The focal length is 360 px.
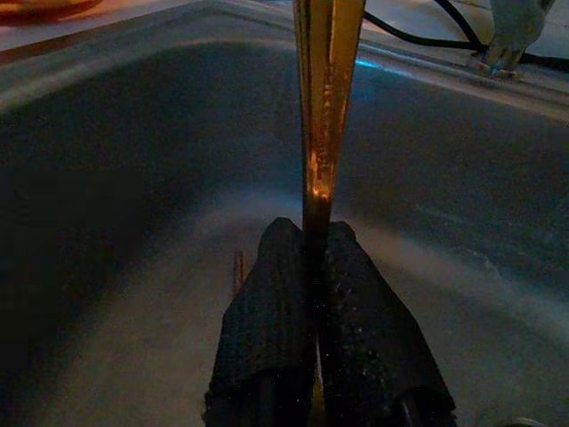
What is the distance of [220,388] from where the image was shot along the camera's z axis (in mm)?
57

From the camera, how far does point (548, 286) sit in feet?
1.005

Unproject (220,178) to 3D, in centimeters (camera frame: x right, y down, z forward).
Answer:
(-5.5, -2.6, 31.1)

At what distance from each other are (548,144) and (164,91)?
0.898ft

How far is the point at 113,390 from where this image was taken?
0.234 metres

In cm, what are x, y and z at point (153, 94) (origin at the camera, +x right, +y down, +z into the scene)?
(-8.4, -7.3, 22.9)

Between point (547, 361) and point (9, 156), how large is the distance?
0.394m

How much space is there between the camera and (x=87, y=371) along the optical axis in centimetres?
23.7

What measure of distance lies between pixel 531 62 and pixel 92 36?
0.341 metres

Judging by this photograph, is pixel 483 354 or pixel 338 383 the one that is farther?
pixel 483 354

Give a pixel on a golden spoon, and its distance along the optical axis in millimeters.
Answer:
(324, 97), 72 millimeters

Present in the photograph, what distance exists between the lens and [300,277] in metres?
0.072

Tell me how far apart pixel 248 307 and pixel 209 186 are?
253mm

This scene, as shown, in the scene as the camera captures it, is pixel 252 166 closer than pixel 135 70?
No

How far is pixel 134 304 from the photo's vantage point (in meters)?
0.268

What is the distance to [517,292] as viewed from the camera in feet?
1.030

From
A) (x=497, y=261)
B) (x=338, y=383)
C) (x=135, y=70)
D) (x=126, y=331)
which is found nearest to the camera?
(x=338, y=383)

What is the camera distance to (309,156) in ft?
0.258
